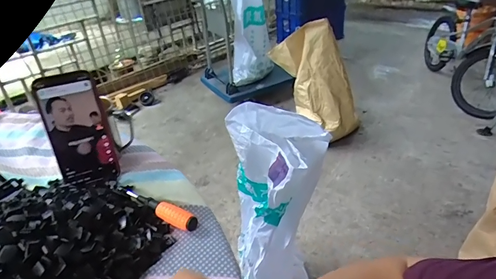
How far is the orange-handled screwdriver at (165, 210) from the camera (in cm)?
44.7
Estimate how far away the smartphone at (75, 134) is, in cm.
48.8
